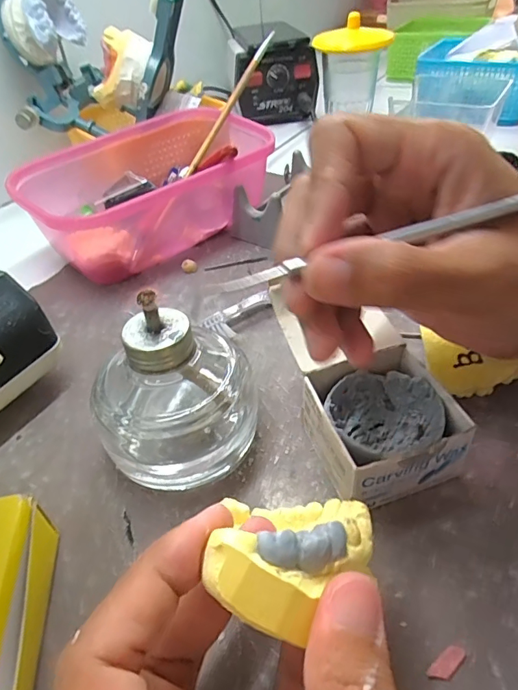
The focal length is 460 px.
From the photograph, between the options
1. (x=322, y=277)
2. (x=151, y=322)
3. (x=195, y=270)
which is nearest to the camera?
(x=322, y=277)

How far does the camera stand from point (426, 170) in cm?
15.4

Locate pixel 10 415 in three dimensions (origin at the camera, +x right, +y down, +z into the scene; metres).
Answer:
(-0.136, 0.038, 0.252)

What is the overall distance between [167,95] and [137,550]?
42.2cm

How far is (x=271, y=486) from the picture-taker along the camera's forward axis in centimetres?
20.9

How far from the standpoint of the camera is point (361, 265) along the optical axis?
0.137m

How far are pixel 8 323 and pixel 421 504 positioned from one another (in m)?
0.212

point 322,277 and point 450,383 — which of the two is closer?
point 322,277

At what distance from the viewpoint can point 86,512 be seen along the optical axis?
0.681ft

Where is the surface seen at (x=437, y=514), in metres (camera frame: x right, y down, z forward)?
(0.075, 0.071, 0.193)

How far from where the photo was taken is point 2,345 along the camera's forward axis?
22.8cm

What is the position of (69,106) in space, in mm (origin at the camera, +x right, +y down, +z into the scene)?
(-184, -232, 448)

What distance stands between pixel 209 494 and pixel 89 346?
13.7cm

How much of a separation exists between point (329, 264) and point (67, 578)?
161 mm

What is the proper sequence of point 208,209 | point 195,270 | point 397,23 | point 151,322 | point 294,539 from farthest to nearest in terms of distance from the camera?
point 397,23 → point 208,209 → point 195,270 → point 151,322 → point 294,539

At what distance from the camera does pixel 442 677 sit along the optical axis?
152mm

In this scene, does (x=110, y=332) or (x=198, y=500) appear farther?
(x=110, y=332)

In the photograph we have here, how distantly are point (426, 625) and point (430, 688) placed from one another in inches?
0.73

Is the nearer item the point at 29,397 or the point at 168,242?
the point at 29,397

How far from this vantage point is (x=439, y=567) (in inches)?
7.00

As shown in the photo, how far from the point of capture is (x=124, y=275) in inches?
13.42

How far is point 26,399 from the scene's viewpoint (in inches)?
10.29

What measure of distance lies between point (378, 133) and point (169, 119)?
1.039 feet
